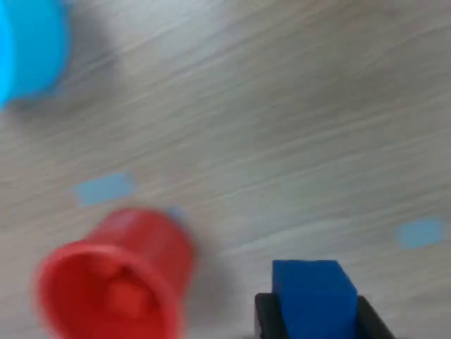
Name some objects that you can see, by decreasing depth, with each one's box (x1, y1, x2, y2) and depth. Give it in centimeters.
- red cup: [37, 208, 194, 339], 31.8 cm
- blue tape piece: [74, 172, 135, 206], 31.7 cm
- blue tape piece: [398, 217, 445, 249], 28.5 cm
- light blue cup: [0, 0, 70, 108], 23.9 cm

